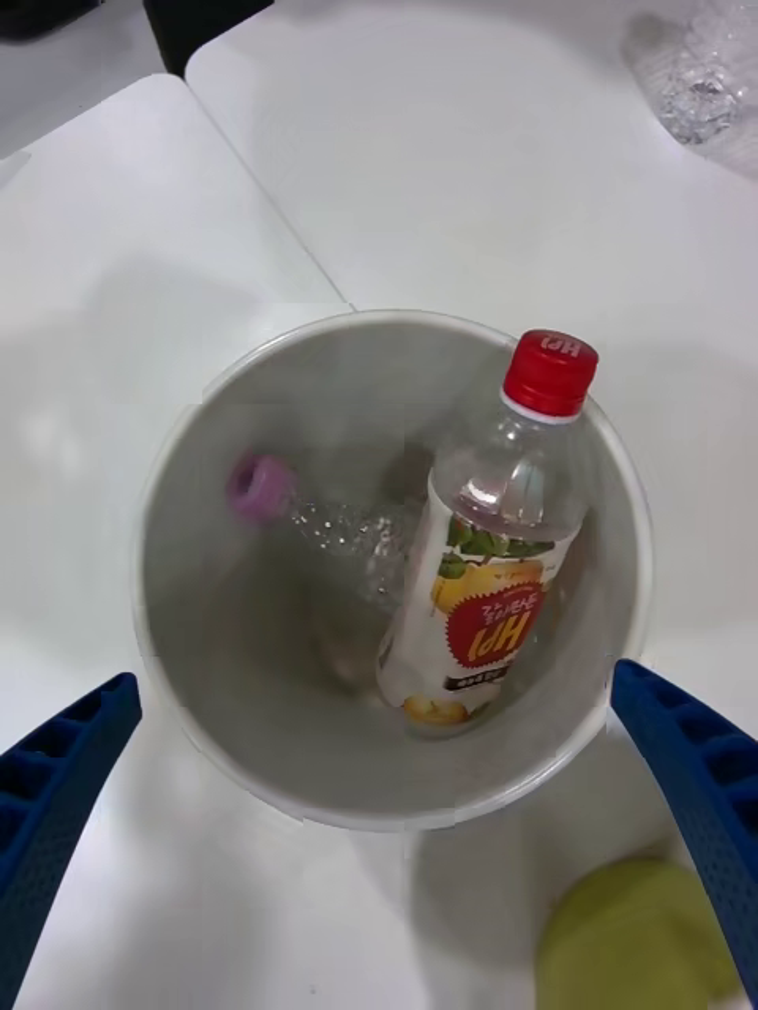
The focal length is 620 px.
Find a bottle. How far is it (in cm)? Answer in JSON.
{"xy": [504, 507], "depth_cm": 25.6}
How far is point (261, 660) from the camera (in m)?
0.341
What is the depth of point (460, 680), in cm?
29.7
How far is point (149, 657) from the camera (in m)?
0.243
